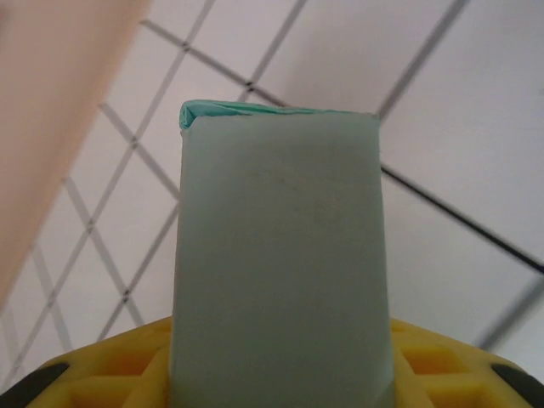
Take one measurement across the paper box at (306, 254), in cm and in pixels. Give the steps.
Physical span ≈ 3.9 cm
Opposite edges: (176, 254), (385, 254)
Span in pixels = 385 - 176 = 209 px
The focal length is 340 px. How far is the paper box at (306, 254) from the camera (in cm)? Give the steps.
Distance = focal length * physical span / span in pixels = 340 * 3.9 / 209 = 6.3 cm
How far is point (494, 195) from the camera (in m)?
0.14
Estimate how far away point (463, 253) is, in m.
0.14
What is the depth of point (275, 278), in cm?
6.2
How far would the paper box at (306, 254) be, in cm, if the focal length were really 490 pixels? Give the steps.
Distance = focal length * physical span / span in pixels = 490 * 3.9 / 209 = 9.1 cm
